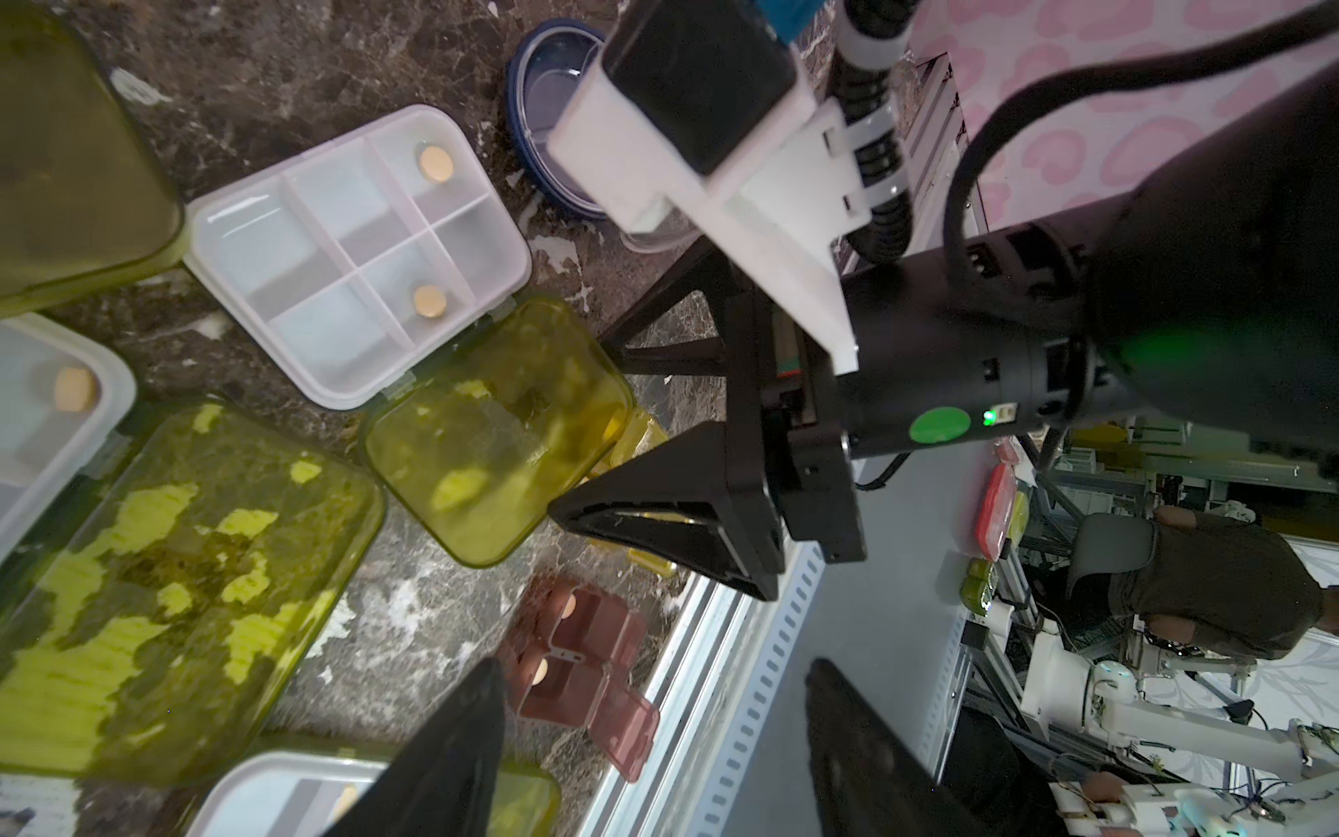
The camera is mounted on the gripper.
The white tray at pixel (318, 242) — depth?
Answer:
14.7 cm
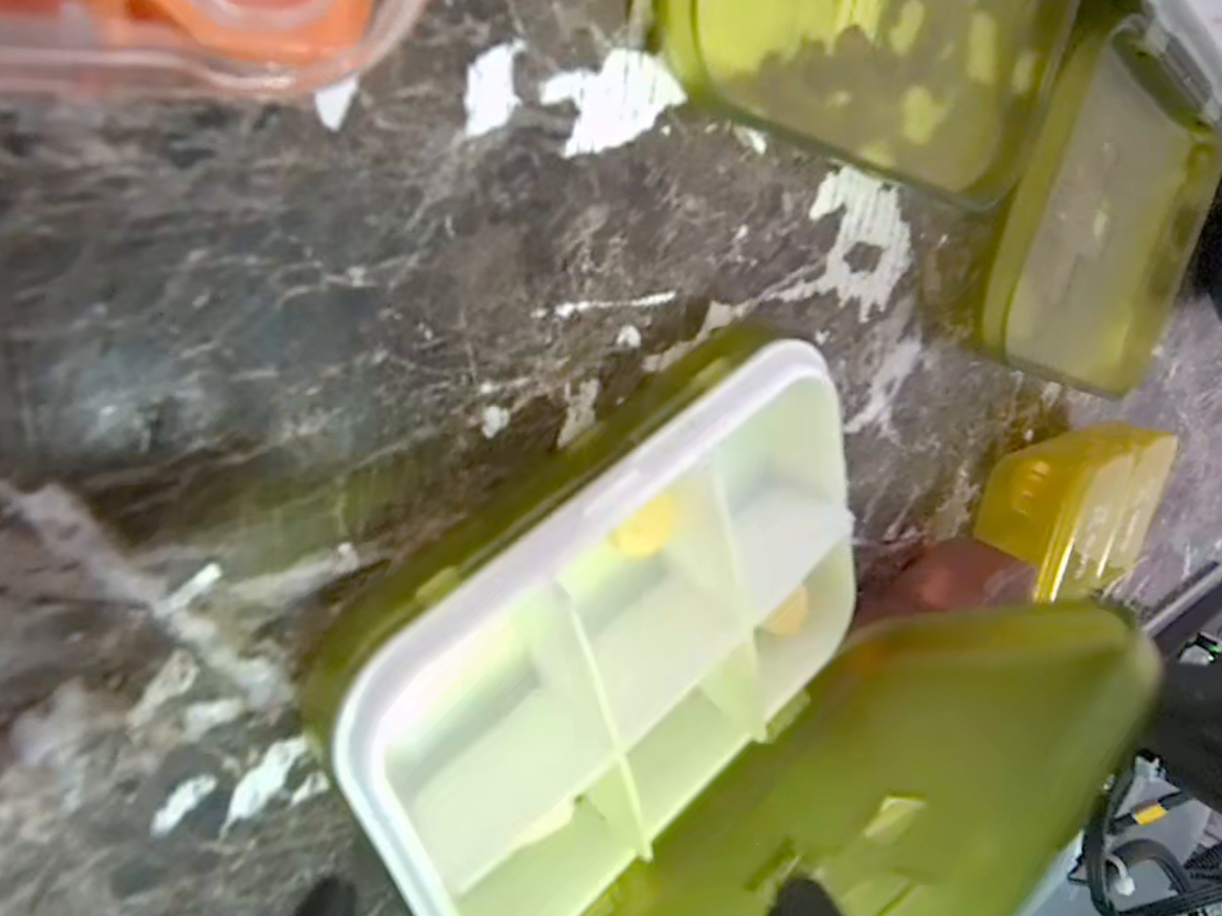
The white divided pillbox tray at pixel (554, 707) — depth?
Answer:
12.8 cm
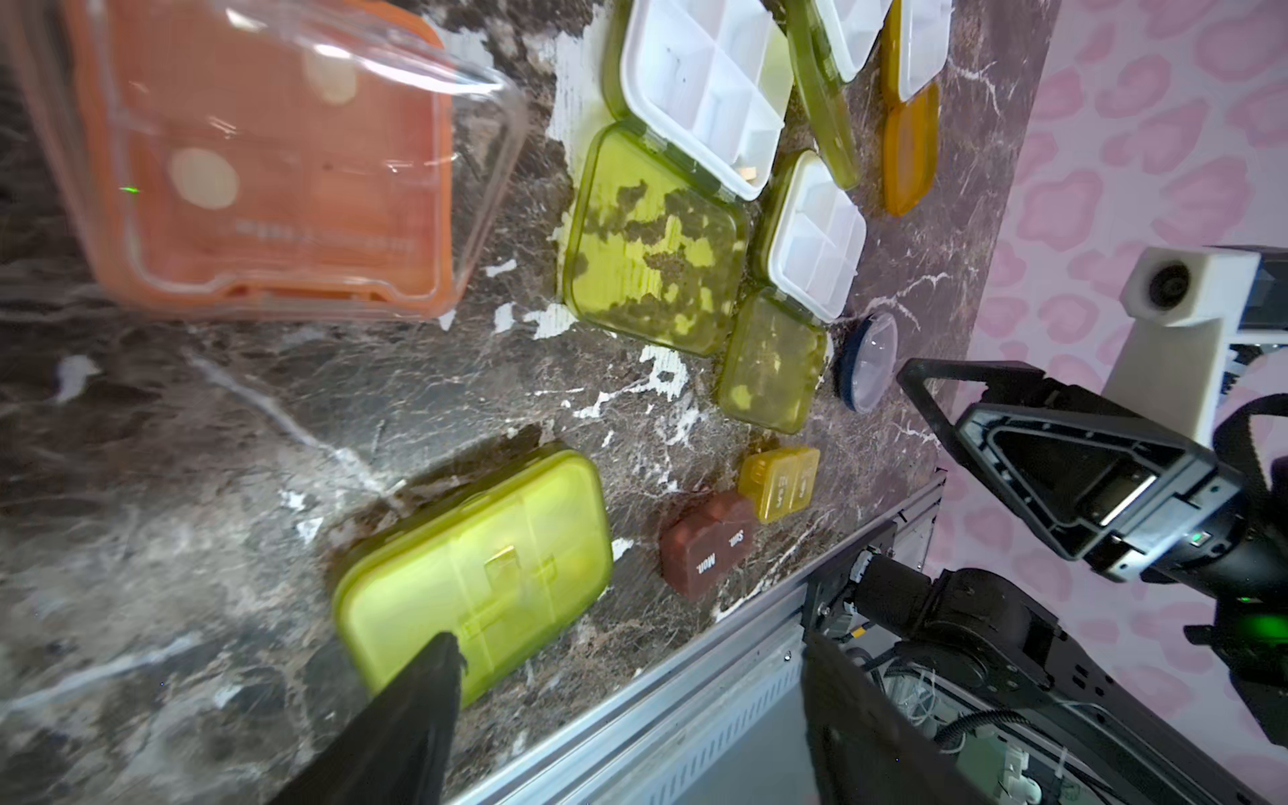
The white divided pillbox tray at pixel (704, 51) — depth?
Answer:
16.9 cm
